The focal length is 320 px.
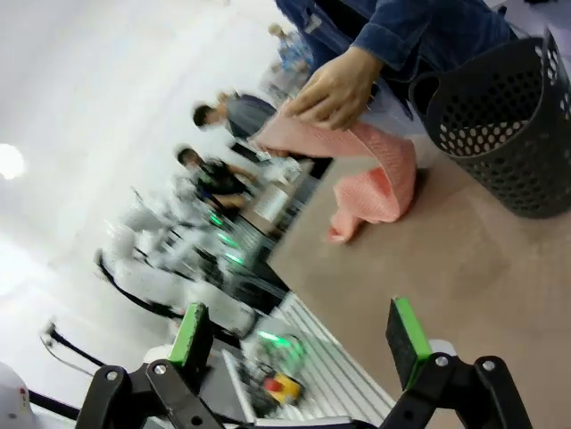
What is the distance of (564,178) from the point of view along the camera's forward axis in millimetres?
313

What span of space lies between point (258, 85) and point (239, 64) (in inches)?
14.04

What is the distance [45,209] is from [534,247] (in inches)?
181.98

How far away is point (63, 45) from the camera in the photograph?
292.4 centimetres

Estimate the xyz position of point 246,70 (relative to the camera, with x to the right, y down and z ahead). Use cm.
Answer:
(-49.8, -186.7, 370.6)

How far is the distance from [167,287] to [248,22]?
3672mm

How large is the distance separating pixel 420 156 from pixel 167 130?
346.5 centimetres

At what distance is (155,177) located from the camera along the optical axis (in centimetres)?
371.7

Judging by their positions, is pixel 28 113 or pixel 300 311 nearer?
pixel 300 311

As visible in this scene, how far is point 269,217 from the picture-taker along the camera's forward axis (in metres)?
2.253

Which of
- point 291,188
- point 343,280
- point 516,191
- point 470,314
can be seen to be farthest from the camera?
point 291,188

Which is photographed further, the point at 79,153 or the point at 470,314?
the point at 79,153

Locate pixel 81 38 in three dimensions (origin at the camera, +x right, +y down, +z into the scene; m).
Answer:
(-2.558, -2.262, 2.989)

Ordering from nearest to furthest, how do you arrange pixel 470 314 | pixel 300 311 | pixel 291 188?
pixel 470 314
pixel 300 311
pixel 291 188

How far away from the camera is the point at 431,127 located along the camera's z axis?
44.9cm

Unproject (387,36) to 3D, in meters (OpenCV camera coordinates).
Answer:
(0.164, -0.298, 0.447)

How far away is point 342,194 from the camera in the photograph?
82.2 centimetres

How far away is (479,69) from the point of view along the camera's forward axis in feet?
1.423

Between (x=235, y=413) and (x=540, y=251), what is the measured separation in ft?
3.543

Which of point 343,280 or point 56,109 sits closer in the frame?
point 343,280

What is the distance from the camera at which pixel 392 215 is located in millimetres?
728

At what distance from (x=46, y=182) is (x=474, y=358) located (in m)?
4.504

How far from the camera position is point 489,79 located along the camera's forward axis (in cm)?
43.7
